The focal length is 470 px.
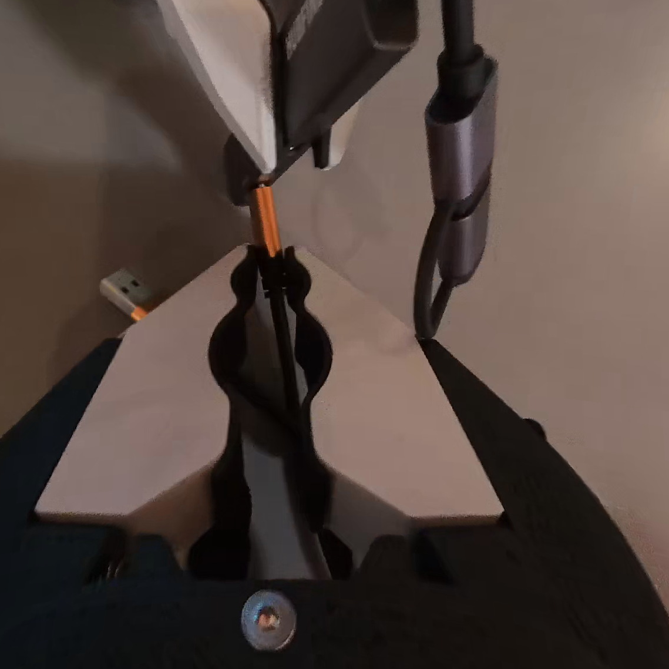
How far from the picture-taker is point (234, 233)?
0.506 ft

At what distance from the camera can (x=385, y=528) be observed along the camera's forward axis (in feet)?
0.23

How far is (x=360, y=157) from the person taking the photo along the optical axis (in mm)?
179

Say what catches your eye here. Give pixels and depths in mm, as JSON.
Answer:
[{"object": "hub", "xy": [338, 33], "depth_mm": 68}, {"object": "orange USB-C plug", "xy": [266, 219], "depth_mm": 130}]

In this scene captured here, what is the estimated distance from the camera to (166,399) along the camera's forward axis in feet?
0.26

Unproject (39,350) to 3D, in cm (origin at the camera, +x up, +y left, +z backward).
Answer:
(-0.4, 8.5, -12.5)

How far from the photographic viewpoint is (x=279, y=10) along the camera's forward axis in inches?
4.54

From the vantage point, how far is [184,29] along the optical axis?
0.09 meters

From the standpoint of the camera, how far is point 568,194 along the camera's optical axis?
212 mm

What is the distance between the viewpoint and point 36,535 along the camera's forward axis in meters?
0.06

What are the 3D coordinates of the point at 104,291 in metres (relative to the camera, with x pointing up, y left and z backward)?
(0.013, 0.069, -0.132)
